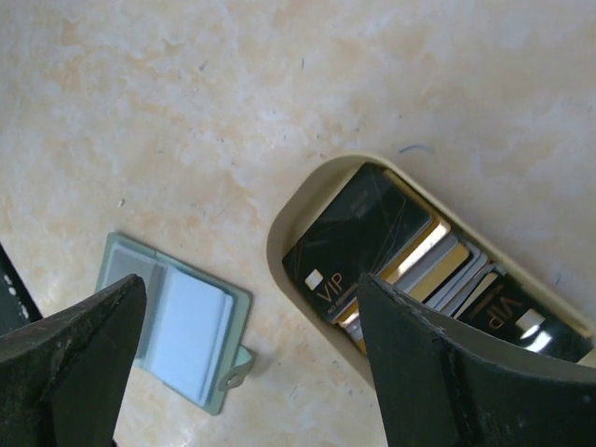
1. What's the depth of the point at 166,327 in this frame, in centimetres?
about 32.6 cm
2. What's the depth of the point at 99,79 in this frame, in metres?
about 0.381 m
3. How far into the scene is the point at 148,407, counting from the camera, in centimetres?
about 34.2 cm
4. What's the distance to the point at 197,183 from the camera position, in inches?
about 12.9 in
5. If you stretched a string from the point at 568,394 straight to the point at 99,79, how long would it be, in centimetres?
about 43.3 cm
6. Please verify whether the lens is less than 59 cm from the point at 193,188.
yep
